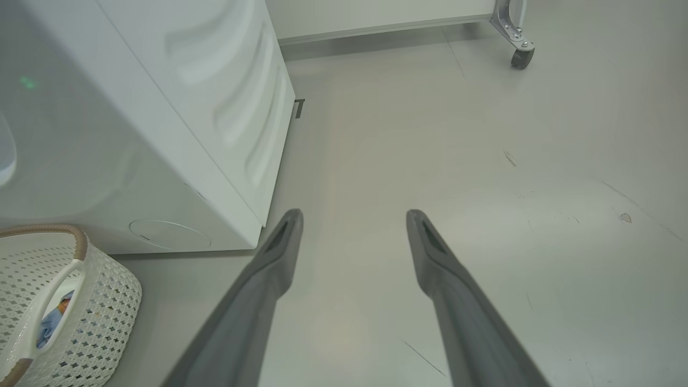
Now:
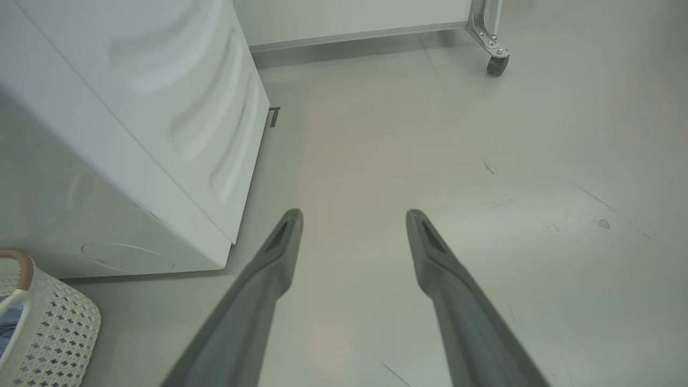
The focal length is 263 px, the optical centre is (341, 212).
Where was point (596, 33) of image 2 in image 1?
[625, 26]
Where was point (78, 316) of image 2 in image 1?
[122, 292]
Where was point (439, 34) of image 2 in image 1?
[463, 27]
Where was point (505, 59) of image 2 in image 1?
[530, 52]
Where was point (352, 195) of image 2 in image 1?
[375, 185]
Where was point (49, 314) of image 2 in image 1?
[98, 287]
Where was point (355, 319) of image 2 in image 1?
[376, 299]
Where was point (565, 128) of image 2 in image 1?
[590, 122]
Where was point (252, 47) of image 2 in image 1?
[282, 40]
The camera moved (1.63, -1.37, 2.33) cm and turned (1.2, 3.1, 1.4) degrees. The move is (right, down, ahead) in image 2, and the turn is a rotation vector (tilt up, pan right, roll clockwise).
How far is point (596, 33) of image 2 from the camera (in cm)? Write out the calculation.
In image 1: (625, 26)
Lens distortion: too large to triangulate
Estimated depth: about 79.2 cm
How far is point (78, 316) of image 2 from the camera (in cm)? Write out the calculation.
In image 1: (122, 292)
Lens distortion: too large to triangulate
Estimated depth: about 36.5 cm
